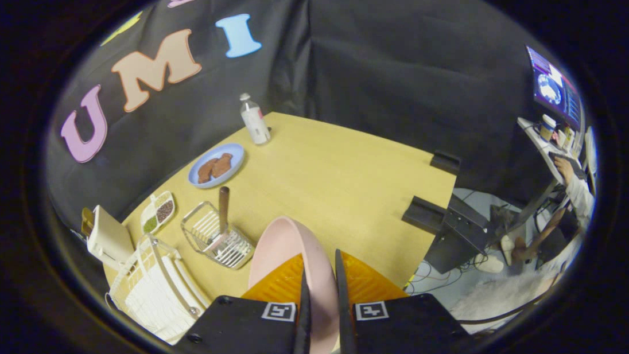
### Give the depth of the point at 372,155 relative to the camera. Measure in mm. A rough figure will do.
485

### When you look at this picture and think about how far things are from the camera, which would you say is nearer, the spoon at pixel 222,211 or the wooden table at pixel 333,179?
spoon

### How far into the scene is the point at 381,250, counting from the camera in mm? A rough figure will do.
276

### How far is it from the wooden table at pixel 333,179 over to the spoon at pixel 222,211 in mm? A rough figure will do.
271

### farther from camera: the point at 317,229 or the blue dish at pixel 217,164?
blue dish at pixel 217,164

